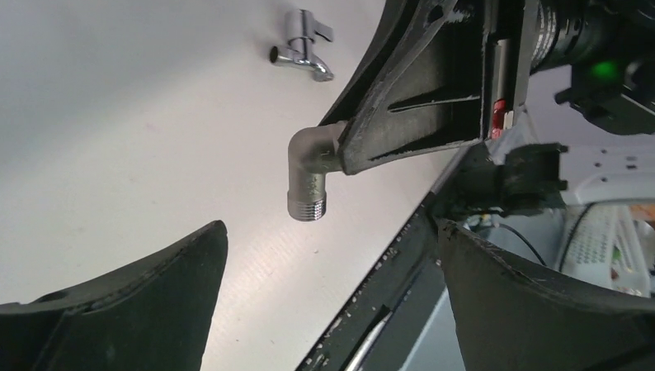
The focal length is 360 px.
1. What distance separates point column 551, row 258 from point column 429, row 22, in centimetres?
about 76.3 centimetres
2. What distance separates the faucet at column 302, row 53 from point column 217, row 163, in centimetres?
about 14.2 centimetres
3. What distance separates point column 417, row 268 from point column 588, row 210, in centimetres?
about 57.1 centimetres
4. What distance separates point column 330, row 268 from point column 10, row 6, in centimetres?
about 33.0 centimetres
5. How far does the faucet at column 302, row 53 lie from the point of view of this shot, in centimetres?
about 36.0 centimetres
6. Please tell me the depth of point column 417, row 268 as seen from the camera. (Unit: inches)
about 18.4 inches
